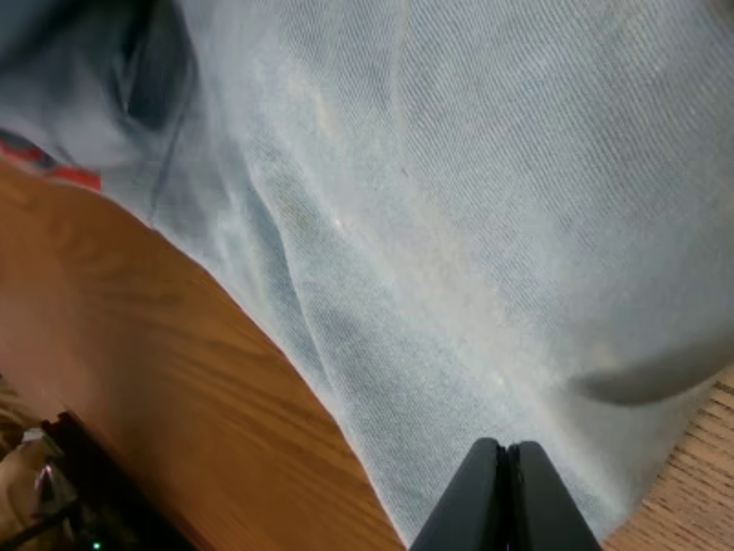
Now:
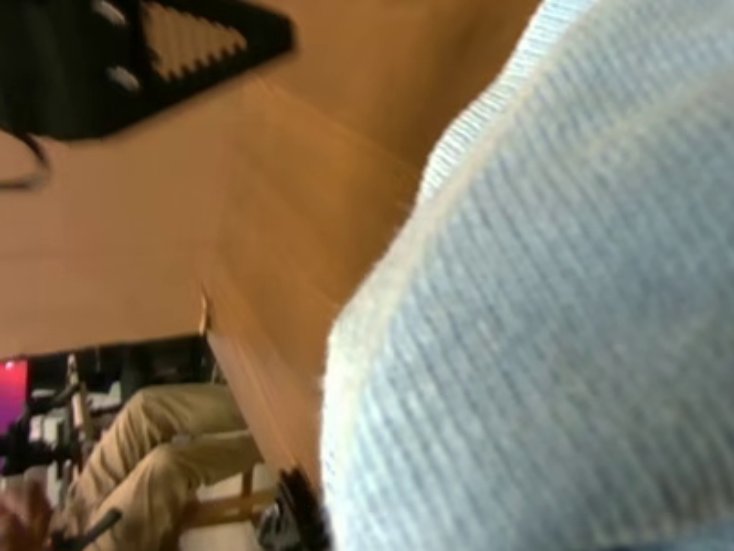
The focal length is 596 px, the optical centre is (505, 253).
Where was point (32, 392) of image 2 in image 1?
out of view
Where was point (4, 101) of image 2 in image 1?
out of view
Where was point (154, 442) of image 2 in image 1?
out of view
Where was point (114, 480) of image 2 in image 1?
out of view
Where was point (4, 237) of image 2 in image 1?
out of view
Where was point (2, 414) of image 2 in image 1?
out of view
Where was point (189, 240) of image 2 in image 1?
out of view
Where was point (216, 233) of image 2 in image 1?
out of view
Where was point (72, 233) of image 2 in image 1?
out of view
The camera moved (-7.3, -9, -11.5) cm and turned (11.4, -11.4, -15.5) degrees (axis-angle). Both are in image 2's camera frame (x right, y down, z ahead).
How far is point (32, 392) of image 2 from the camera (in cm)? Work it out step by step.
Same point in image 1: out of view, so can't triangulate
Estimated depth ≈ 243.4 cm
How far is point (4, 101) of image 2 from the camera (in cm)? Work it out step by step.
Same point in image 1: out of view, so can't triangulate
Estimated depth ≈ 20.2 cm
